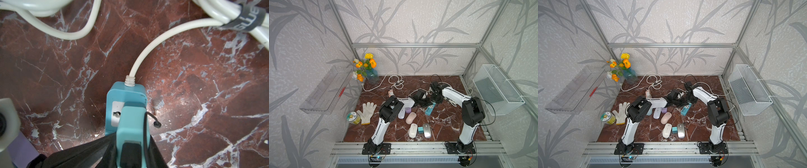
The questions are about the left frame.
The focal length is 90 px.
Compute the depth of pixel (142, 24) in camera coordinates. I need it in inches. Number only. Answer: 4.6
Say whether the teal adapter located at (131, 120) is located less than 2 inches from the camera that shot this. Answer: No.
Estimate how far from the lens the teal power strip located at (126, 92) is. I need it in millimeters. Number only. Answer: 111
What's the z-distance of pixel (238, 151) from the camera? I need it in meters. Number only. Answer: 0.156
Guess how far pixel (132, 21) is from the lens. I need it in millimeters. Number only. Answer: 118
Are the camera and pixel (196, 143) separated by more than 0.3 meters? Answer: No.
